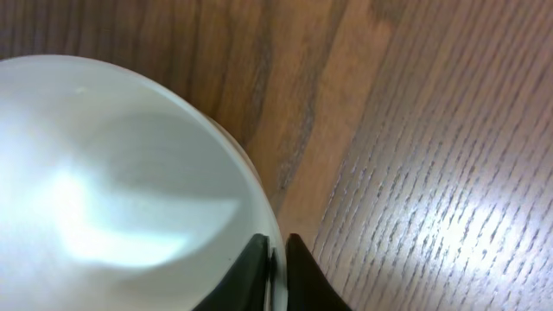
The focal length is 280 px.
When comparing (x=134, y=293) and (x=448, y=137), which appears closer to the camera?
(x=448, y=137)

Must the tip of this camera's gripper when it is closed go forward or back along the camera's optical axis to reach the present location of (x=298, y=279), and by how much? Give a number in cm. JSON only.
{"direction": "back", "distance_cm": 2.8}

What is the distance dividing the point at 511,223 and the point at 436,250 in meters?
0.030

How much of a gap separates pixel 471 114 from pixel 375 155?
38 millimetres

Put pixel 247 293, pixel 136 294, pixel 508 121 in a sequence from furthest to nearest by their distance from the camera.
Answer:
pixel 136 294
pixel 508 121
pixel 247 293

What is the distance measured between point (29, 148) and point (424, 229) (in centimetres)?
17.0

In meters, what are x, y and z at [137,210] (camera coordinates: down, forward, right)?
(0.025, 0.125, -0.061)

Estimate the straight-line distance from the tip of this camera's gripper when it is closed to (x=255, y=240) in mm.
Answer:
11

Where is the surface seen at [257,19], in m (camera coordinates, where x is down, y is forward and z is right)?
(-0.052, 0.107, -0.006)

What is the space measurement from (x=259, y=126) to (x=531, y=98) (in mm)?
102

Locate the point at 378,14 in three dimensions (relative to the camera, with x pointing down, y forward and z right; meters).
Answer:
(-0.052, 0.102, 0.039)

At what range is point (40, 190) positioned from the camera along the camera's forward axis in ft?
0.404

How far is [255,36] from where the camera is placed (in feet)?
0.355

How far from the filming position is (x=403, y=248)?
11.9cm

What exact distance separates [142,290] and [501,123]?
0.171 m

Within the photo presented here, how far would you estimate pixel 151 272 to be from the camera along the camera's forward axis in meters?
0.132

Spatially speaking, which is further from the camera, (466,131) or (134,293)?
(134,293)

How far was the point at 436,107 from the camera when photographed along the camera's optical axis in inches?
4.20

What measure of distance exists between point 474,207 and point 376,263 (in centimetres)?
4.6

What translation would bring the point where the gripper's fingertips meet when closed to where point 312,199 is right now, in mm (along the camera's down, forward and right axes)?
(-16, 24, 16)

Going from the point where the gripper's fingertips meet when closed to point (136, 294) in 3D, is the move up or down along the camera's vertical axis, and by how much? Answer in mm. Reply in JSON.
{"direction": "down", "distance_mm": 32}

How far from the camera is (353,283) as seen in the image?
0.408ft

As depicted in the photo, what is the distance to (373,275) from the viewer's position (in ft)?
0.403

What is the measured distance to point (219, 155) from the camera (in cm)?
11.7

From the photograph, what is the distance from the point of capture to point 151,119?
0.381 feet

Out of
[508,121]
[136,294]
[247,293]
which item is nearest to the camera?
[247,293]

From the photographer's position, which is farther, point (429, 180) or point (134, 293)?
point (134, 293)
